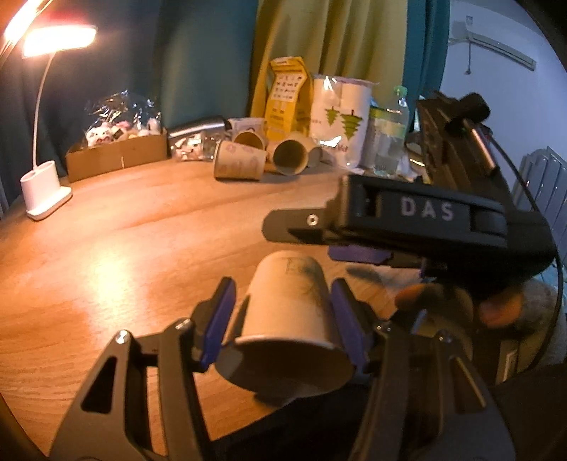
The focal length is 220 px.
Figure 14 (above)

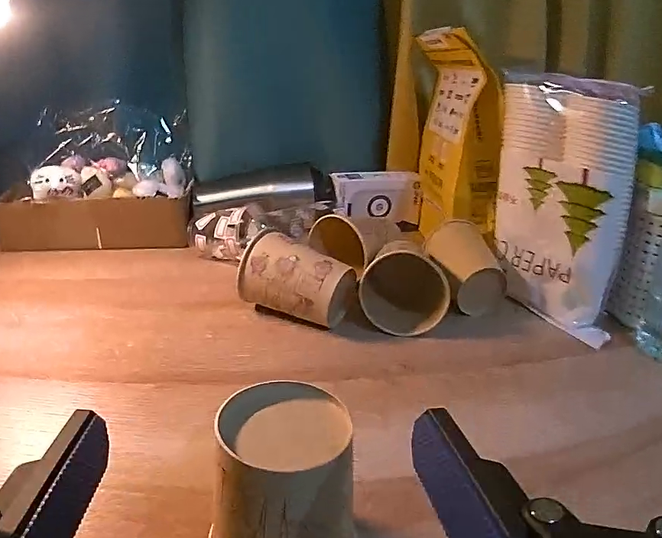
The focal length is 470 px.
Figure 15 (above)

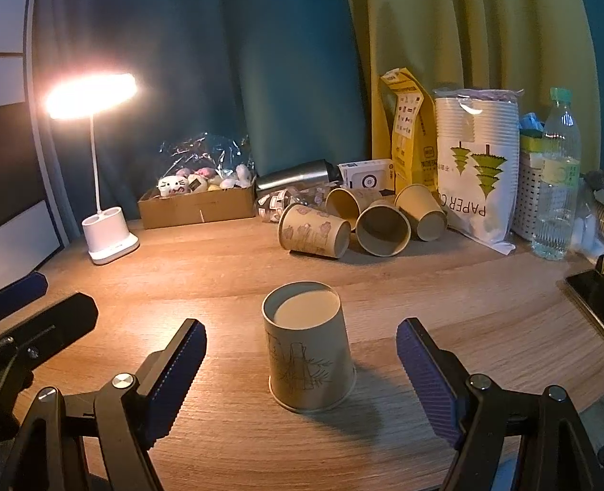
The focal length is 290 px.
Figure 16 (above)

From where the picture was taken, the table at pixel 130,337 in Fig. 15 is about 36.5 cm away.
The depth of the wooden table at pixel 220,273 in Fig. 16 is 40.5 cm.
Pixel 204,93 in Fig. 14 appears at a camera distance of 46.8 cm.
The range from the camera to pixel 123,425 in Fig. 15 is 27.1 cm.
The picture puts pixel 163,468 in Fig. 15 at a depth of 24.2 cm.
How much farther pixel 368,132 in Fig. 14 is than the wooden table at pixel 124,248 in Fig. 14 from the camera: 27.7 cm.
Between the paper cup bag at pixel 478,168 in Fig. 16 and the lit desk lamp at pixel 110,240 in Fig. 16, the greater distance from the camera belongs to the lit desk lamp.
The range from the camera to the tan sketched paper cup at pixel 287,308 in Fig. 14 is 8.9 cm.
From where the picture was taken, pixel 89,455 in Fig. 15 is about 9.4 cm away.
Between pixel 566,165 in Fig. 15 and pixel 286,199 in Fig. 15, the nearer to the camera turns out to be pixel 566,165 in Fig. 15.
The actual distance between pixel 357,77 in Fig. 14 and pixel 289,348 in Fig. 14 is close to 94.9 cm.
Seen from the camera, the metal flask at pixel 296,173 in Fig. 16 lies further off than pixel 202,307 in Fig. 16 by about 26.0 cm.
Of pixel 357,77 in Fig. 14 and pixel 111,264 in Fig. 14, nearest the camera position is pixel 111,264 in Fig. 14.
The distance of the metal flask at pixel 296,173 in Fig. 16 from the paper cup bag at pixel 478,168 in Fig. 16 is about 35.8 cm.
